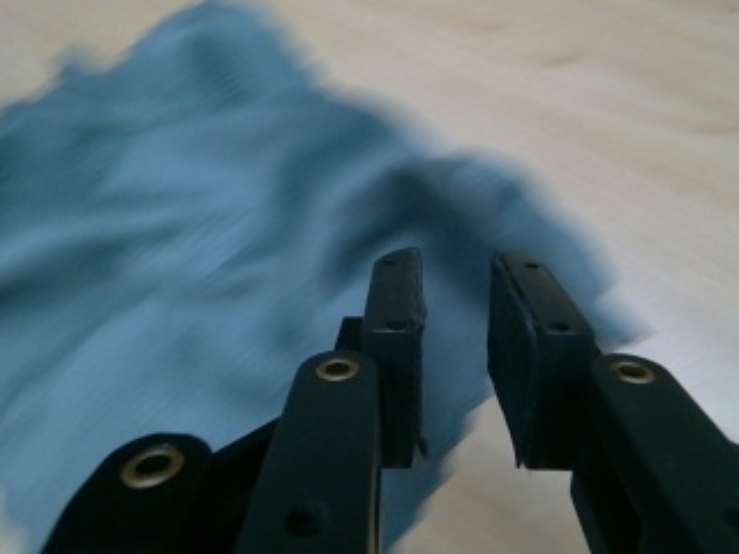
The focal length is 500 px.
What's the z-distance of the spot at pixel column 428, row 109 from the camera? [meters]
0.191 meters
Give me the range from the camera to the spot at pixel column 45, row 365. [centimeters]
16.6 centimeters
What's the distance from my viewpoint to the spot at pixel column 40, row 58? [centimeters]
22.9 centimeters
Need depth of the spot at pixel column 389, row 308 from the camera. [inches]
3.3 inches
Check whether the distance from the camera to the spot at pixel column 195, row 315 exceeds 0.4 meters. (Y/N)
N
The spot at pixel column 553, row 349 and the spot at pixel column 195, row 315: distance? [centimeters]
12.6 centimeters
